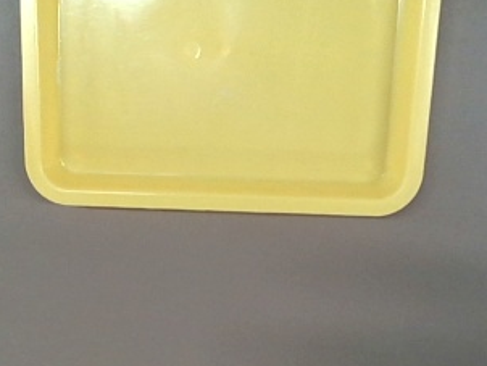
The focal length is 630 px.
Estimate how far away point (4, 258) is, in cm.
57.8
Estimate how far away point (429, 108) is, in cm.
50.6
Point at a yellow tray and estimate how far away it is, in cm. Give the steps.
Pixel: (231, 37)
Edge pixels: (21, 38), (435, 45)
Span in pixels = sqrt((435 - 21)^2 + (45 - 38)^2) = 414 px
Physical span: about 33.4 cm
Distance = focal length * physical span / span in pixels = 630 * 33.4 / 414 = 50.8 cm
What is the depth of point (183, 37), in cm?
52.7
